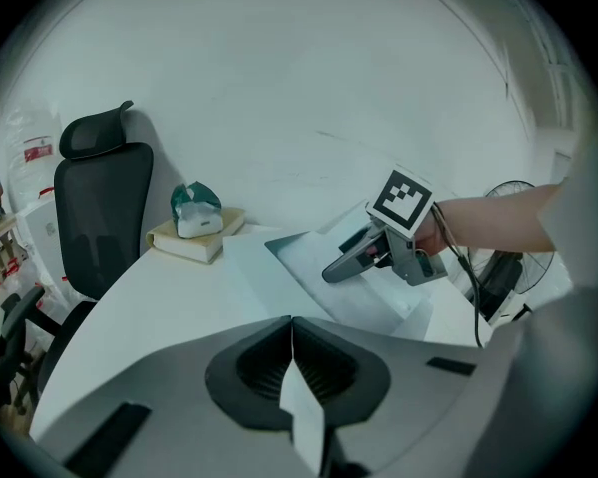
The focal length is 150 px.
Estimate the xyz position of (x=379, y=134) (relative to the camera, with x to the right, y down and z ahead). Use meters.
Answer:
(0.280, -0.358, 0.428)

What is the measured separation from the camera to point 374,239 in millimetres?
193

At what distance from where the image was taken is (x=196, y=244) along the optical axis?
0.252m

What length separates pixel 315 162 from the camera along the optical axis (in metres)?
0.453

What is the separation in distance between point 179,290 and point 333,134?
1.845 feet

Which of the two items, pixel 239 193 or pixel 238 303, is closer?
pixel 238 303

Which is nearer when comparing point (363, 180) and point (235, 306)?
point (235, 306)

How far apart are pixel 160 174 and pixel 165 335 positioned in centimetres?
52.1

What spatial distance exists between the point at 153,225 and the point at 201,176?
0.302 metres

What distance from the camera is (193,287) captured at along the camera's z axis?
8.73 inches

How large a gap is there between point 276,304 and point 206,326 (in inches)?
4.50

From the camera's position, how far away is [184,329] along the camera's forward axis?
0.159m

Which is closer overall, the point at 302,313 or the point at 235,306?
the point at 302,313

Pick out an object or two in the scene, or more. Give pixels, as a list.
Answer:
- folder (311, 264)
- thin white paper strip (306, 424)

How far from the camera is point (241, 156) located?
1.353ft

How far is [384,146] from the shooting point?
45.0 centimetres

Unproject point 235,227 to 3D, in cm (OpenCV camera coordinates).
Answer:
(-17.3, -3.2, 39.0)

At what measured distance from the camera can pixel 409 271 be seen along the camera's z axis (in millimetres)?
192
